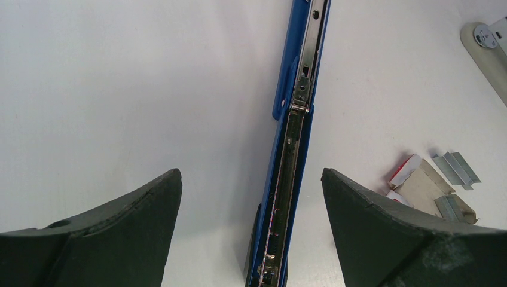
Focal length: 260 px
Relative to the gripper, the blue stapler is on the right.
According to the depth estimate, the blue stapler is 19.9 centimeters from the camera.
